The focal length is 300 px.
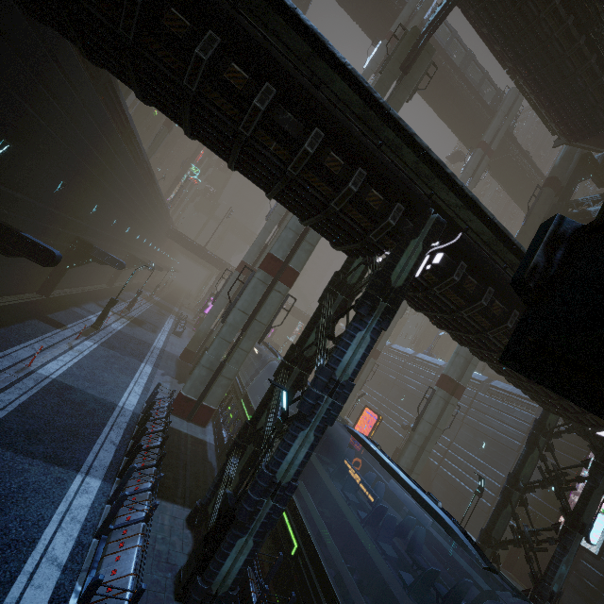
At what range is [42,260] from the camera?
11516mm

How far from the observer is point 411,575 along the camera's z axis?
797 centimetres

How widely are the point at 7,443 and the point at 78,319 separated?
1480 cm

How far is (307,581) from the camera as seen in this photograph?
834 centimetres

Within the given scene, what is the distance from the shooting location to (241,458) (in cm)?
1004

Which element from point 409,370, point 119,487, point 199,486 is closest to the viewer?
point 119,487

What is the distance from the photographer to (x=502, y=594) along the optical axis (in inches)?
514

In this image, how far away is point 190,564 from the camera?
7.67 meters

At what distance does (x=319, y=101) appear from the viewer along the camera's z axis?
658cm

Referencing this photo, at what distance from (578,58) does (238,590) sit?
1128 inches

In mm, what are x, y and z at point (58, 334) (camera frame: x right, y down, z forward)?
(-13956, 1870, 17344)

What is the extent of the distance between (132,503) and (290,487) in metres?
4.69

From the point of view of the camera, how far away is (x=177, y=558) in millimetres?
8445

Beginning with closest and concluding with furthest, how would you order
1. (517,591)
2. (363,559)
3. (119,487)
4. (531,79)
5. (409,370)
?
(119,487) < (363,559) < (531,79) < (517,591) < (409,370)

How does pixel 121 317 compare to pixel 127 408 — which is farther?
pixel 121 317

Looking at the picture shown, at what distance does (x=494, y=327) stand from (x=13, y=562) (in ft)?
43.7

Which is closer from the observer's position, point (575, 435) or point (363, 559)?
point (363, 559)

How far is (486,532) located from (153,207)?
137 ft

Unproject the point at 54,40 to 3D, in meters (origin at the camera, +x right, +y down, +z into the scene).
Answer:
(-8.70, -9.20, 10.61)

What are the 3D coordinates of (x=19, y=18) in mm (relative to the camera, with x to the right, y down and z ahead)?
(-8504, -8532, 9086)

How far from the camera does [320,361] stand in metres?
8.52

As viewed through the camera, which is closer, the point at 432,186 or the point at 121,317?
the point at 432,186

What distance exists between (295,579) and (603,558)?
24.7 m
